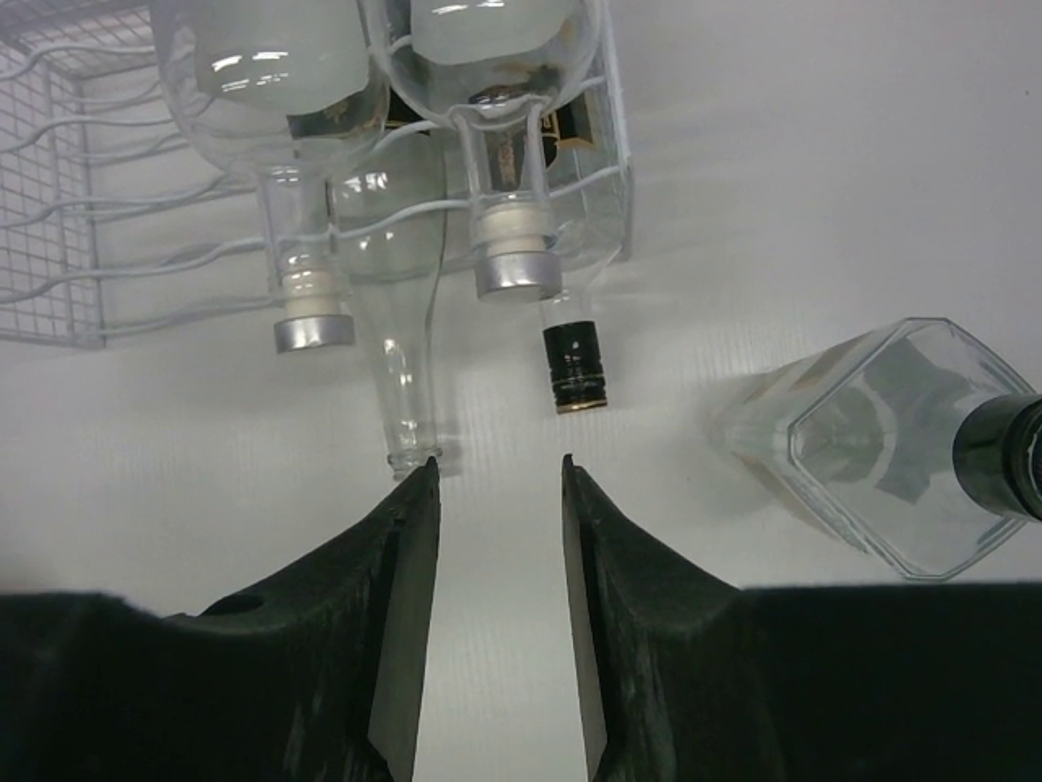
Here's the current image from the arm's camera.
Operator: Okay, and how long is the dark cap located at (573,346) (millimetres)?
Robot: Approx. 46mm.
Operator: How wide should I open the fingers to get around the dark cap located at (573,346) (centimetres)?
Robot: Approx. 2.7cm.
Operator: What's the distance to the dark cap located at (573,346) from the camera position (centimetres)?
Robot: Approx. 34.1cm.
